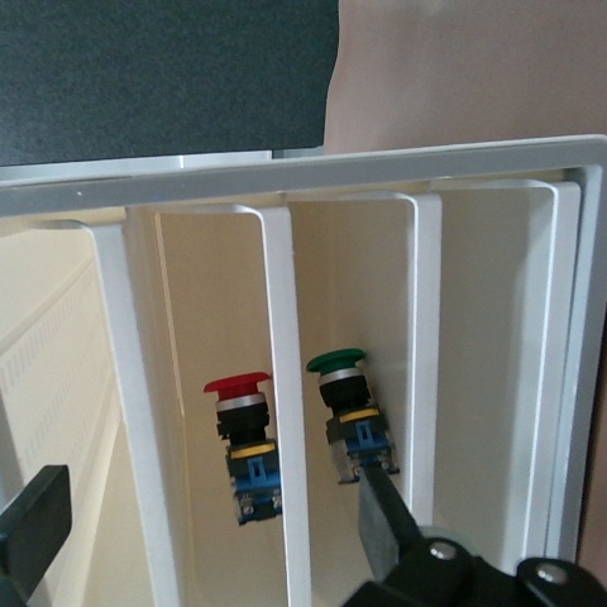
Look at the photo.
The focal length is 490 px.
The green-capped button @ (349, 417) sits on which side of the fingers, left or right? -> That's right.
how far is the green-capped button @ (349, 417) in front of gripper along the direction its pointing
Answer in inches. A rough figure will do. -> Looks like 5 in.
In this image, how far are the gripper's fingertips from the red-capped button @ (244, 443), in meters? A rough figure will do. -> Around 0.11 m, I'd say.
